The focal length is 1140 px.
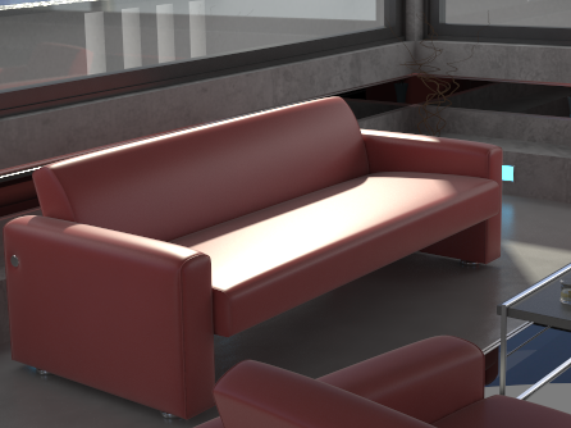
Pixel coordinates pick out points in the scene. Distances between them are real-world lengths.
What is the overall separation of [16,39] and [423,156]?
2274 mm

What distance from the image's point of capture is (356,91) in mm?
7908

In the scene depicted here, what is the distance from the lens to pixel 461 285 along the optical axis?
597 centimetres

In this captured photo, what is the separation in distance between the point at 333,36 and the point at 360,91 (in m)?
0.45

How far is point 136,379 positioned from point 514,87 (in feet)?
14.8

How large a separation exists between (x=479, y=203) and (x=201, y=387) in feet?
6.90

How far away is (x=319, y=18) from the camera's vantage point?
769 centimetres

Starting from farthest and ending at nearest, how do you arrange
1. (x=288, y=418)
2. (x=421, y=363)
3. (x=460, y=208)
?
1. (x=460, y=208)
2. (x=421, y=363)
3. (x=288, y=418)

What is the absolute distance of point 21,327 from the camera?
4.79m

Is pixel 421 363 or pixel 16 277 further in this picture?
pixel 16 277

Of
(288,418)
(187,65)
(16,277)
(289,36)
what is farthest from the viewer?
(289,36)

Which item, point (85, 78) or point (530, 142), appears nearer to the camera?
point (85, 78)

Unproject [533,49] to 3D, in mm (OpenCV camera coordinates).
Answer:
(1696, -1135, 7913)

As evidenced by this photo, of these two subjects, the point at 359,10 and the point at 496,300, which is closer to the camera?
the point at 496,300

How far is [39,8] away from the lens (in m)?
5.69

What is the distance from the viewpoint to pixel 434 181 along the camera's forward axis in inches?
236

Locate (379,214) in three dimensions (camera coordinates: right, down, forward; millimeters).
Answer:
(432, 1, 5314)

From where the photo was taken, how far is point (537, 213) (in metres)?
7.35

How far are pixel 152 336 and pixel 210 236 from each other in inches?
34.5

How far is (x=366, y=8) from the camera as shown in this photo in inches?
321

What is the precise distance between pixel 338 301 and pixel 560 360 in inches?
46.9

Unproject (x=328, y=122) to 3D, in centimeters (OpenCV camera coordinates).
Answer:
(23, -50, 624)

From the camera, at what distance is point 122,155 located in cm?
506
